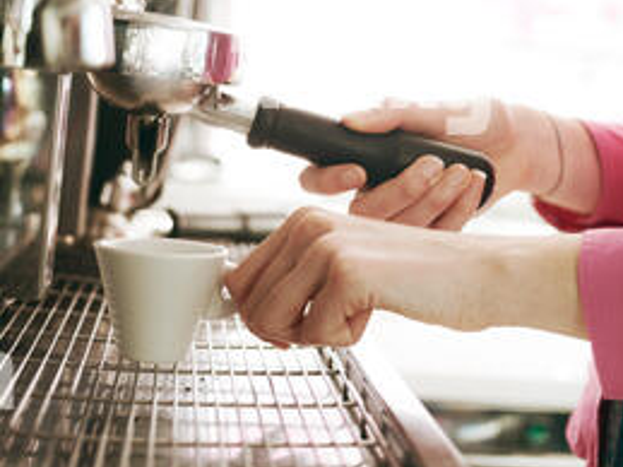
- I'm trying to tell which is farther from the camera, the spot at (13, 140) or the white espresso cup near (162, 294). Answer in a sentence.
- Of the spot at (13, 140) and the white espresso cup near (162, 294), the more distant from the viewpoint is the spot at (13, 140).
- What's the camera's distance to the portafilter near (200, 92)? Answer in a sentence.
- Relative to the camera, the portafilter near (200, 92) sits at a depth of 0.732 metres.
- Which has the lower depth value, the spot at (364, 297) or the black rubber grip near (354, 145)? Answer in a sentence.
- Of the black rubber grip near (354, 145) and the spot at (364, 297), the one nearer the lens is the spot at (364, 297).
- how far the portafilter near (200, 92) from the black rubber grip near (354, 145)
Answer in a sentence.
- The distance separating the portafilter near (200, 92) and the black rubber grip near (354, 145) is roughly 0.098 metres.
- Length of the straight line joining the white espresso cup near (162, 294) and the spot at (193, 68)? Answer in a sentence.
- The Euclidean distance from the white espresso cup near (162, 294) to the spot at (193, 68) measures 0.109 metres.
- The spot at (138, 268) is how far from the camera? Answer in a sentence.
- From where the picture was taken, the spot at (138, 268) is about 0.717 metres away.
